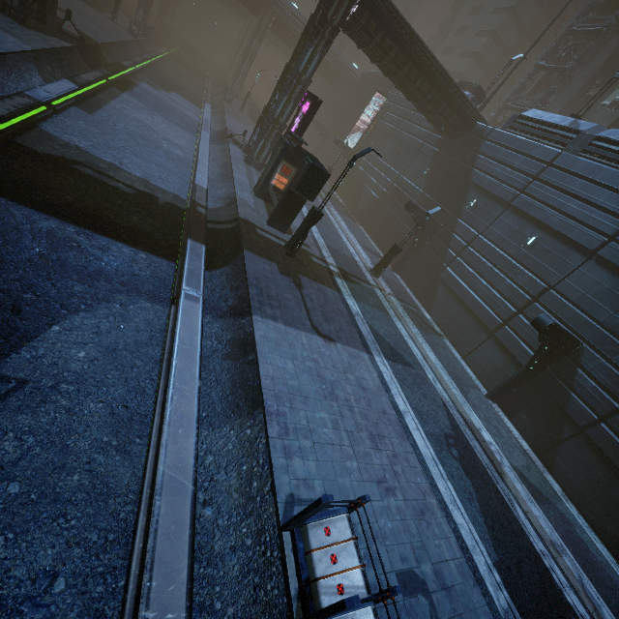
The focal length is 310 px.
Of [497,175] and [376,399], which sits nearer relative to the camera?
[376,399]

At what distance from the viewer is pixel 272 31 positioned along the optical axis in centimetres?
4481

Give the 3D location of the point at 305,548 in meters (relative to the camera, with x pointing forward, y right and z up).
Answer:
(5.15, -0.07, -3.98)

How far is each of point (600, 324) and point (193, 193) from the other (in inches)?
781

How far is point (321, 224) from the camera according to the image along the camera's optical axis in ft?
73.7

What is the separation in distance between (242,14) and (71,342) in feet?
245

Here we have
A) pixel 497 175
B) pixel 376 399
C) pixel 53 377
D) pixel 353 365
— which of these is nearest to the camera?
pixel 53 377

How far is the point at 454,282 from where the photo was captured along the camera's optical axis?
68.7 ft

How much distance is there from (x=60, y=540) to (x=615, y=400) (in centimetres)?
1873

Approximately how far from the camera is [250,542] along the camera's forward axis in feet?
17.8

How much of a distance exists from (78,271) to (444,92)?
986 inches

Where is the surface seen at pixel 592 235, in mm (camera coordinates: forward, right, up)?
(15469, 14139, 3698)

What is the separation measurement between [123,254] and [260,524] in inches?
333

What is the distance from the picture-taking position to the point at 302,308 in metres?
11.6

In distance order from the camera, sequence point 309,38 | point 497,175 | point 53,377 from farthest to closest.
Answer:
point 497,175 → point 309,38 → point 53,377

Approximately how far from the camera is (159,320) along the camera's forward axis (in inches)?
337

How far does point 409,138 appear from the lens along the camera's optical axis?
29.8 metres

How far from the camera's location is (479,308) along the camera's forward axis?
62.3ft

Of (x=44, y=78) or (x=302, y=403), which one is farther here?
(x=44, y=78)

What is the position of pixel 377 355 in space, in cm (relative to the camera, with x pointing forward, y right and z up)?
(1244, 274, -185)

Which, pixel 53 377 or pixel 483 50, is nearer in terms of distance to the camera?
pixel 53 377

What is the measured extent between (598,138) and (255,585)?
2502 cm

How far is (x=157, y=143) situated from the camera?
59.4 feet
